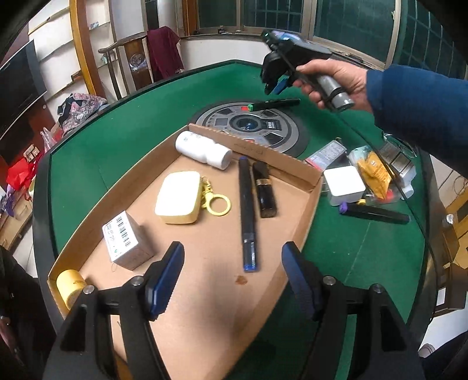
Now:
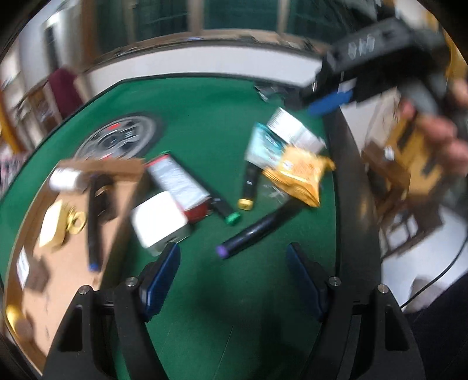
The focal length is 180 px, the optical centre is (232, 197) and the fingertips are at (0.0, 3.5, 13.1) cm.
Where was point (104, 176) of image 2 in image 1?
[263, 166]
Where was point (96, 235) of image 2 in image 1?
[254, 229]
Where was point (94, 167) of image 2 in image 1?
[248, 152]
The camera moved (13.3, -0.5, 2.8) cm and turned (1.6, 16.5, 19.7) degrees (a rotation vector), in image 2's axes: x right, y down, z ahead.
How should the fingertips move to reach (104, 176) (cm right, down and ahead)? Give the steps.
In image 1: (263, 166)
Lens distortion: too large to triangulate
Depth ≈ 19.6 cm
Right of the camera ≈ -17.2 cm
Down from the camera ≈ -2.7 cm
From the fingertips = (right, down, depth) - fingertips = (-17.2, -2.7, 19.6) - (0.0, 3.5, 13.1) = (-17.2, -6.2, 6.5) cm
Would the fingertips close on that exact spot? no
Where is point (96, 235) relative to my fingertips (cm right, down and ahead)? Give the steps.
In image 1: (254, 229)
Lens distortion: too large to triangulate
Depth ≈ 15.5 cm
Right of the camera ≈ -15.1 cm
Down from the camera ≈ 4.3 cm
From the fingertips = (right, down, depth) - fingertips = (-15.1, 4.3, 15.5) - (0.0, 3.5, 13.1) = (-15.1, 0.8, 2.4) cm
Would the fingertips close on that exact spot? no
